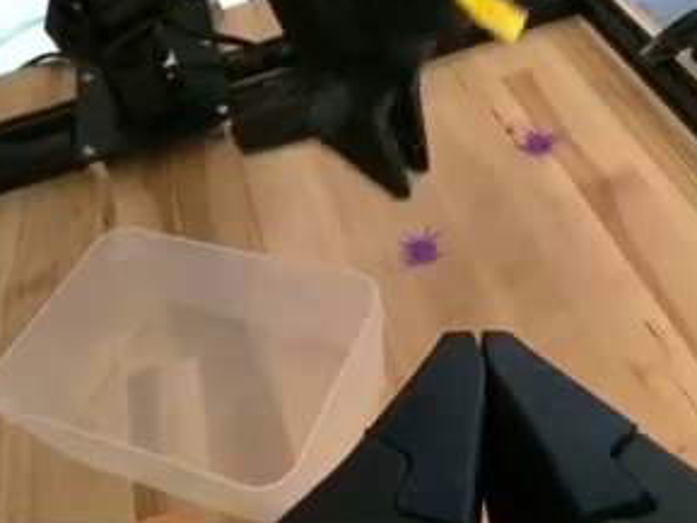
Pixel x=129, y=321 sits 19.8 in from the camera.
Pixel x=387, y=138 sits 17.0 in from the camera.
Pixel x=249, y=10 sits 29.1 in from the camera.
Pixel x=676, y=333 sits 16.8 in from the camera.
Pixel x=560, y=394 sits 3.3 in from the camera.
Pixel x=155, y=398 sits 18.6 in from the camera.
